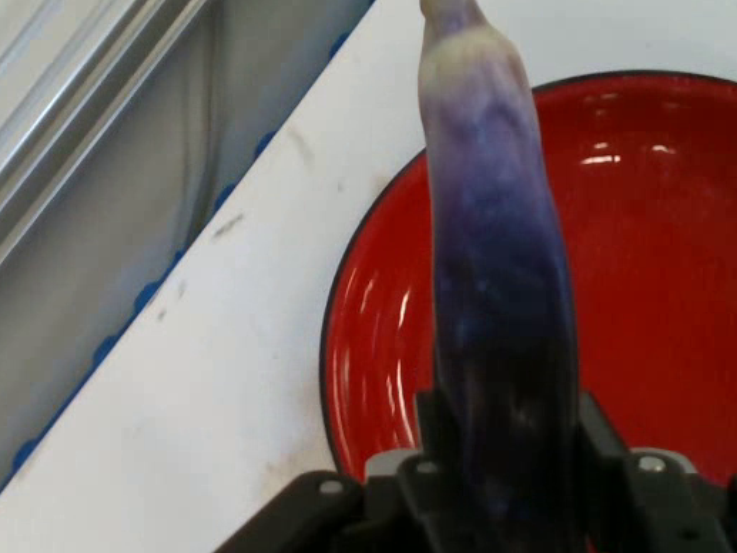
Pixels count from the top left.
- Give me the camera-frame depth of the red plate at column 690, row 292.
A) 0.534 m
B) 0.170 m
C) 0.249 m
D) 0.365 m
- D
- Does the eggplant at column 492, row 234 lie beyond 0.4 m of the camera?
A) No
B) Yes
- A
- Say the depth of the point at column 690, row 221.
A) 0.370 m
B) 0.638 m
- A
